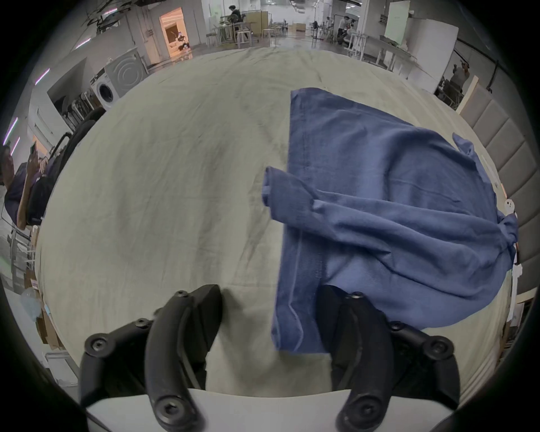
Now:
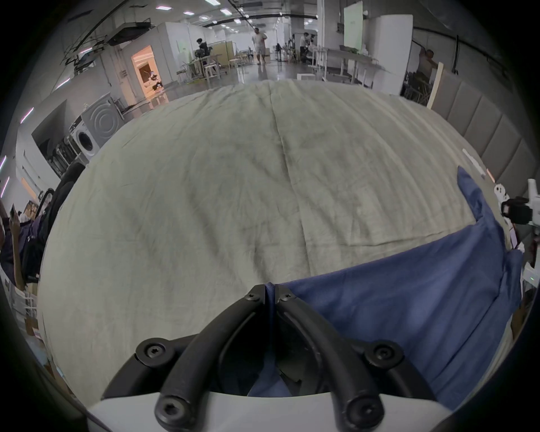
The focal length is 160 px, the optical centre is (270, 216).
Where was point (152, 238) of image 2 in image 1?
[197, 136]
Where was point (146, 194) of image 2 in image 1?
[191, 109]
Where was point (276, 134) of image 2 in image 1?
[321, 85]
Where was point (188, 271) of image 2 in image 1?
[235, 159]
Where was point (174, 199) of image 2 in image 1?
[223, 111]
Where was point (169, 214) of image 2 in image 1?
[218, 120]
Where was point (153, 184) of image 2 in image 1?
[199, 102]
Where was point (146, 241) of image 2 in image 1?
[189, 139]
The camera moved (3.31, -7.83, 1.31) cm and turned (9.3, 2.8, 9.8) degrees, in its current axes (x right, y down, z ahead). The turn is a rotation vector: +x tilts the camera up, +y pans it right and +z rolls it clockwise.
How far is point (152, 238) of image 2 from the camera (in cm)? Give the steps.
Same point in image 1: (197, 136)
Lens distortion: too large to triangulate
Depth by eye ~ 16.0 cm
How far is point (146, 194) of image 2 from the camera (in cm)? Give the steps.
Same point in image 1: (191, 109)
Lens distortion: too large to triangulate
Depth by eye ~ 20.1 cm
